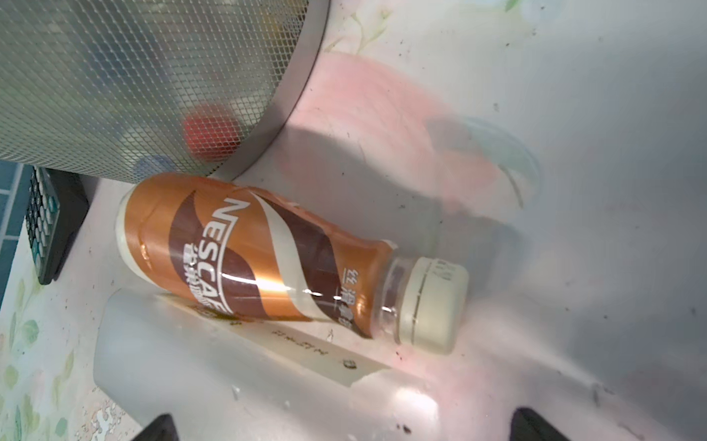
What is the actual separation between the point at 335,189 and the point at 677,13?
141 mm

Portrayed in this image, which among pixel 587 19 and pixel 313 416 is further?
pixel 587 19

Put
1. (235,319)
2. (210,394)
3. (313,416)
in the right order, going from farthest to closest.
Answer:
(235,319) > (210,394) > (313,416)

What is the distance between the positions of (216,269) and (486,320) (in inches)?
4.30

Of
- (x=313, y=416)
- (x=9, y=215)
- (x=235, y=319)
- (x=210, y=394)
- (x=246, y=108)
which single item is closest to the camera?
(x=313, y=416)

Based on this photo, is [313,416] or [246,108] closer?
[313,416]

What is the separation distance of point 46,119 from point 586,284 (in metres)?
0.22

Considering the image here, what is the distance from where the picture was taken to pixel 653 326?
0.360 ft

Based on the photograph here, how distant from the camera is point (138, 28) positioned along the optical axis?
13.0 centimetres

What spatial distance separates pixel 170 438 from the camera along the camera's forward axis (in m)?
0.09

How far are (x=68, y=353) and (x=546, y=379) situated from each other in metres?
0.41

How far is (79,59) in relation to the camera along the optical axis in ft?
0.41

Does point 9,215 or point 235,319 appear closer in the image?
point 235,319

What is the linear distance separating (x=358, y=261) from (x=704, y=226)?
0.11 meters

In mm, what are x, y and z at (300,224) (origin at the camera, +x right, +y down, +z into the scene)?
(-22, 2, 137)

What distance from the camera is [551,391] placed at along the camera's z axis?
119mm

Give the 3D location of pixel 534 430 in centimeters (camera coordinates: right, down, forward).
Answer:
(4.4, 4.9, 8.3)

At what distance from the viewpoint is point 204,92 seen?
16.4 centimetres

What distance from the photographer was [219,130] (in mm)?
184

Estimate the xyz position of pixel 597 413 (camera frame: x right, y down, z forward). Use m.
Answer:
(0.080, 0.060, 0.112)

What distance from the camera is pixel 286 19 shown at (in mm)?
175

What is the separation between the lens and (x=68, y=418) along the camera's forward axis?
299 mm

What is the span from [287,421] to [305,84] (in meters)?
0.17
